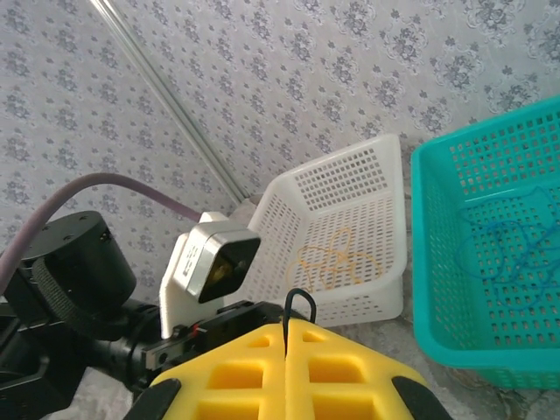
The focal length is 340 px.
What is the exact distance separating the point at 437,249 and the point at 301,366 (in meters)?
0.343

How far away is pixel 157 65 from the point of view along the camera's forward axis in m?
0.849

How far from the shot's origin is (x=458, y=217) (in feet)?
1.604

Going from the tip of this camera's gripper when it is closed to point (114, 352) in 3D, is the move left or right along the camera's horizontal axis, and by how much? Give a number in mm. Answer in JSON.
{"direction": "left", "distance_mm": 112}

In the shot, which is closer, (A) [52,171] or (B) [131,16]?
(A) [52,171]

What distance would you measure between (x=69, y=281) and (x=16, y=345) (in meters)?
0.077

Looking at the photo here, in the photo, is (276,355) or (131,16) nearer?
(276,355)

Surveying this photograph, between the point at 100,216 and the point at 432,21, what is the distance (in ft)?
1.602

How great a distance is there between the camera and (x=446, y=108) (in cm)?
53.8

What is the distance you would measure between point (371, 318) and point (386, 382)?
384mm

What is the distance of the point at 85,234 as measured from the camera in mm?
210

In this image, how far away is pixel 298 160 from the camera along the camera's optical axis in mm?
809

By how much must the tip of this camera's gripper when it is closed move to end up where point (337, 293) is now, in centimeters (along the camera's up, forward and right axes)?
(-5.2, 26.7, 5.8)

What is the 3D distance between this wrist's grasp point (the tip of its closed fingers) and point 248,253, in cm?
12.4

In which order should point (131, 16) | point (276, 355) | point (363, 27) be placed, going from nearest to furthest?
point (276, 355) < point (363, 27) < point (131, 16)

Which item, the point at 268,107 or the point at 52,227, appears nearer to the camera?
the point at 52,227

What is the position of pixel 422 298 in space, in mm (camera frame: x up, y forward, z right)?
(-78, 302, 125)

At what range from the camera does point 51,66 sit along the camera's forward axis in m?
0.719

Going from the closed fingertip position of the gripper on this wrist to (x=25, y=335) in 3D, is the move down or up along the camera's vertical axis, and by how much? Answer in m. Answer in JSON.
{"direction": "down", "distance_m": 0.047}

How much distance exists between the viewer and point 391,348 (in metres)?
0.397

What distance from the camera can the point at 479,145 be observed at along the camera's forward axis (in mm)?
471

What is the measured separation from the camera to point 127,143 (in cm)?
82.4

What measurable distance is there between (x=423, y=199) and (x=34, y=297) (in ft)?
1.264

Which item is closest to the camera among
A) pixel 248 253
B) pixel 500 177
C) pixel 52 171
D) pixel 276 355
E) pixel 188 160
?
pixel 276 355

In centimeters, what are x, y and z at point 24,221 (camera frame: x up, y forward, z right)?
(-2.3, 67.5, -51.3)

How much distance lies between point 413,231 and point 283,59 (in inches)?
17.06

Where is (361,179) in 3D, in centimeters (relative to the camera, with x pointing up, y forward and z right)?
(5.7, 63.8, 15.0)
